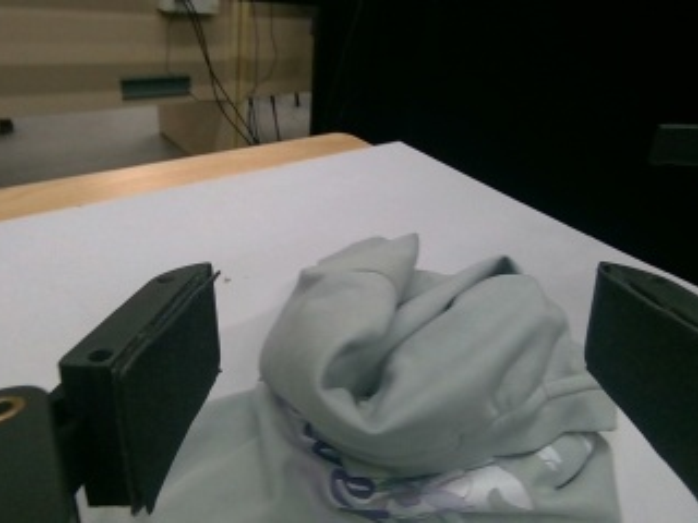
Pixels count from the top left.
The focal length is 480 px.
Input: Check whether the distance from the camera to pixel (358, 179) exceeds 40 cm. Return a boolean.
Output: True
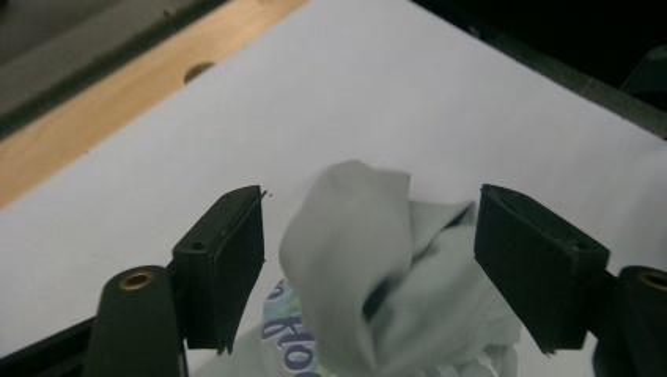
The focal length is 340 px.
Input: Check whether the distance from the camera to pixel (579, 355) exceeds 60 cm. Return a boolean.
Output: False
